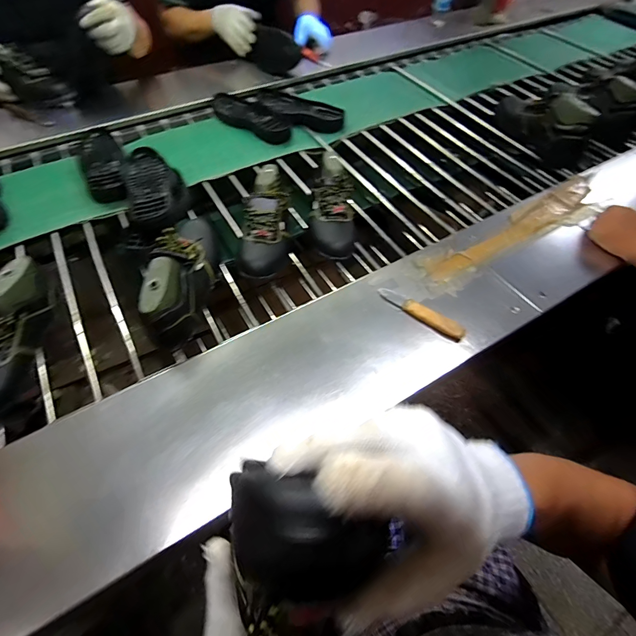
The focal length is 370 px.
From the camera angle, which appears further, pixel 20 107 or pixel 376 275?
pixel 20 107

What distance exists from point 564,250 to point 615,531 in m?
0.629

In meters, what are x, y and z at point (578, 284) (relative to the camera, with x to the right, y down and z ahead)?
(0.506, -0.065, 0.720)

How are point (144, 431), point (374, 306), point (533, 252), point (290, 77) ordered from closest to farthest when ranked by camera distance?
1. point (144, 431)
2. point (374, 306)
3. point (533, 252)
4. point (290, 77)

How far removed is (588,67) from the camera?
4.294 feet

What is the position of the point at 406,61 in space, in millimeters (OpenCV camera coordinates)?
(334, -971, 1399)

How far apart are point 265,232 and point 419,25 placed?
4.414ft

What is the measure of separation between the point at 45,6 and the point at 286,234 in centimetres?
117.8

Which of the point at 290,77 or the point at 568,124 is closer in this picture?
the point at 568,124

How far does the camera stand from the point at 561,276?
0.739 metres

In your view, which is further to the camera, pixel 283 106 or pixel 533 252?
pixel 283 106

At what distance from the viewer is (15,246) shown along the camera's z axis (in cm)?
77.2

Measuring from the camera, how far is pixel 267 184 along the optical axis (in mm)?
730

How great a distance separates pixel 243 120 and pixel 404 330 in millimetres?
791

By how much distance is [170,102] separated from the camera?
1344mm

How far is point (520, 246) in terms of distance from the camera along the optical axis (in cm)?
78.1

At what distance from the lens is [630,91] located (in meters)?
1.001

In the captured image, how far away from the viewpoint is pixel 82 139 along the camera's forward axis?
99.2cm

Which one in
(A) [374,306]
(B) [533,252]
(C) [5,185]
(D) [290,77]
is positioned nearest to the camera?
(A) [374,306]

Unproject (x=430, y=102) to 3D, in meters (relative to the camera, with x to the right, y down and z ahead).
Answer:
(0.372, -0.708, 1.218)

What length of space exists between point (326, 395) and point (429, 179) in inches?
26.86

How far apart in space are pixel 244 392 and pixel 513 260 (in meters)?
0.587

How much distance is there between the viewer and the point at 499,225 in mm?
785
